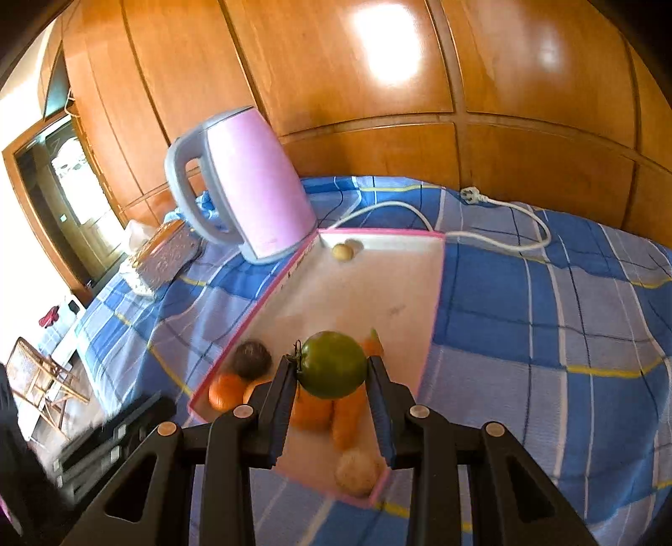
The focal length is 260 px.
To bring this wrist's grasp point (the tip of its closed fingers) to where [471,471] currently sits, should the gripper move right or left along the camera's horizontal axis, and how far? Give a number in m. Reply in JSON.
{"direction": "right", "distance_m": 0.045}

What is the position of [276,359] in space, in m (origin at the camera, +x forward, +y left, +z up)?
(0.257, 0.056, -0.069)

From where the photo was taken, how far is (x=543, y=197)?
32.4 centimetres

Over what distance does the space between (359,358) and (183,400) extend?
9.65 inches

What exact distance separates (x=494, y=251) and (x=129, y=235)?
0.64 meters

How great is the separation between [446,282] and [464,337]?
0.255 feet

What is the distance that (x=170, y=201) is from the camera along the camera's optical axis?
0.78 metres

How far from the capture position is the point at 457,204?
1.246ft

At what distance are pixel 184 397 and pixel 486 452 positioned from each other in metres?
0.30

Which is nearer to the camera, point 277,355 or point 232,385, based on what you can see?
point 232,385

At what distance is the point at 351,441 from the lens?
17.0 centimetres

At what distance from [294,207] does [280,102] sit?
0.854 feet

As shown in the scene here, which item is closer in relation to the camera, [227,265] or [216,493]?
[216,493]

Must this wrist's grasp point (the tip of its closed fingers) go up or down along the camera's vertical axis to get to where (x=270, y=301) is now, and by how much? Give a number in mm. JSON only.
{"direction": "up", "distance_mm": 26}

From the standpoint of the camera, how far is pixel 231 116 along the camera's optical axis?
264mm

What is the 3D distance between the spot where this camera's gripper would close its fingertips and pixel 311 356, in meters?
0.03

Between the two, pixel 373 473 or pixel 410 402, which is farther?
pixel 373 473

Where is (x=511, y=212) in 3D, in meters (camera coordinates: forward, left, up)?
(0.322, -0.287, 0.127)

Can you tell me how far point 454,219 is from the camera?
35.6 cm

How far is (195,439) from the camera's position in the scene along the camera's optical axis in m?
0.07

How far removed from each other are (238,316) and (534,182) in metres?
0.53

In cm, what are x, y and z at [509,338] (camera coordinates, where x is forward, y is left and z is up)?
(20.7, -17.6, -4.5)

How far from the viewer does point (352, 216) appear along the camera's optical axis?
420 millimetres

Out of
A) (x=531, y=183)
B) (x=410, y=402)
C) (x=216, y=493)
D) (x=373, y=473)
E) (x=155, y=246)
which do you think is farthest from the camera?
(x=155, y=246)

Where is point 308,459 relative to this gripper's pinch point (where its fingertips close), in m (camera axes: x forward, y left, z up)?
(0.045, 0.018, -0.096)

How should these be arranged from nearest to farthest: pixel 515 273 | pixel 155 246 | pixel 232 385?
pixel 232 385 → pixel 515 273 → pixel 155 246

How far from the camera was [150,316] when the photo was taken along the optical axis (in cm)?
41.3
